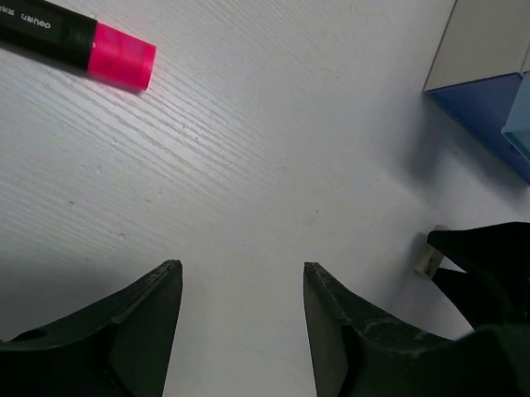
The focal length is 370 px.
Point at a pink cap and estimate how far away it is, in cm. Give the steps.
Location: (123, 60)
Endpoints: (114, 82), (128, 35)
Apparent size = √((128 - 114)² + (82 - 35)²) = 49 px
Real size ≈ 2.6 cm
Depth = focal length · real size / apparent size = 370 · 2.6 / 49 = 19.6 cm
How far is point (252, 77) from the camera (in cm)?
25.2
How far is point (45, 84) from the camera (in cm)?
19.6
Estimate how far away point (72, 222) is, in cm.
21.1
